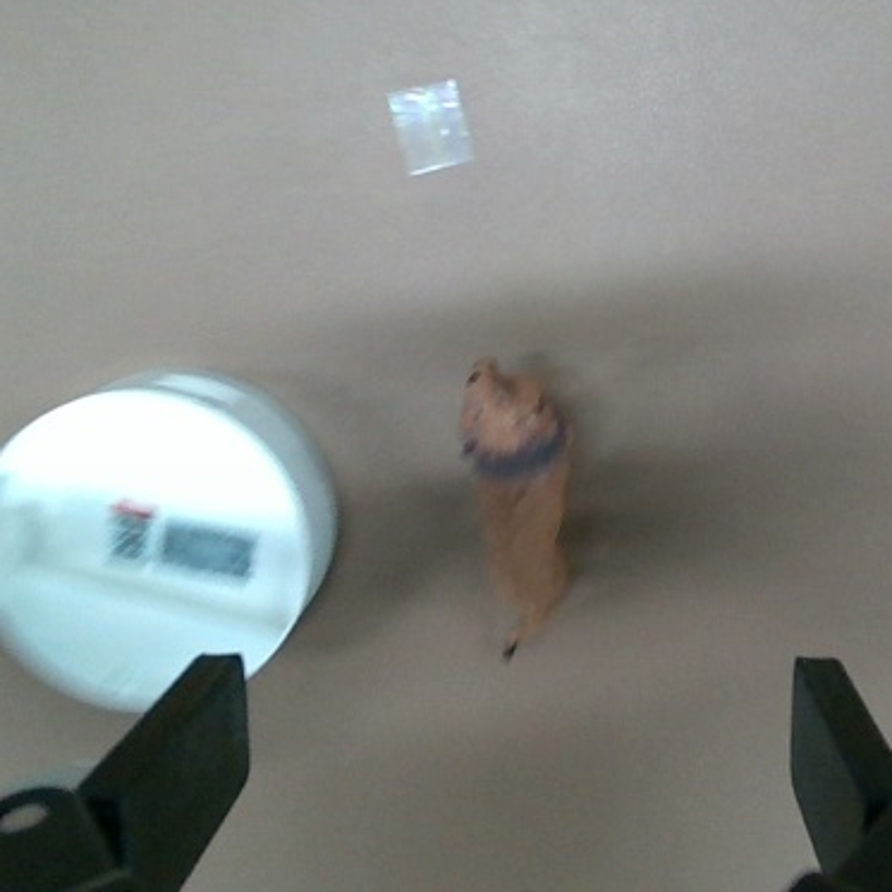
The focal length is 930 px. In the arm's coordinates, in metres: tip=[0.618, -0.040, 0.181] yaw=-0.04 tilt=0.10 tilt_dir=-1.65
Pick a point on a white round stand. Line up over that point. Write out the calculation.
White round stand: pixel (168, 534)
Where the gripper would land: (550, 451)
Error right in the picture: about -0.139 m
Error up in the picture: about -0.038 m
Picture right, in the arm's axes = (cos(yaw), sin(yaw)) = (cos(-0.04), sin(-0.04)) = (0.999, -0.040)
Picture up, in the arm's axes = (-sin(yaw), cos(yaw)) = (0.040, 0.999)
Move = error right * picture right + error up * picture up = -0.139 * (0.999, -0.040) + (-0.038) * (0.040, 0.999) = (-0.140, -0.032) m
New position = tip + move = (0.618, -0.040) + (-0.140, -0.032) = (0.478, -0.072) m
Distance to move = sqrt((-0.140)^2 + (-0.032)^2) = 0.144 m
Lined up before moving (within 0.02 m)? 0.144 >= 0.02, so no
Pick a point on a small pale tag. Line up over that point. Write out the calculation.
Small pale tag: pixel (431, 130)
Where the gripper would land: (550, 451)
Error right in the picture: about -0.042 m
Error up in the picture: about 0.101 m
Picture right, in the arm's axes = (cos(yaw), sin(yaw)) = (cos(-0.04), sin(-0.04)) = (0.999, -0.040)
Picture up, in the arm's axes = (-sin(yaw), cos(yaw)) = (0.040, 0.999)
Move = error right * picture right + error up * picture up = -0.042 * (0.999, -0.040) + 0.101 * (0.040, 0.999) = (-0.038, 0.103) m
New position = tip + move = (0.618, -0.040) + (-0.038, 0.103) = (0.580, 0.063) m
Distance to move = sqrt((-0.038)^2 + 0.103^2) = 0.110 m
Lined up before moving (within 0.02 m)? 0.110 >= 0.02, so no
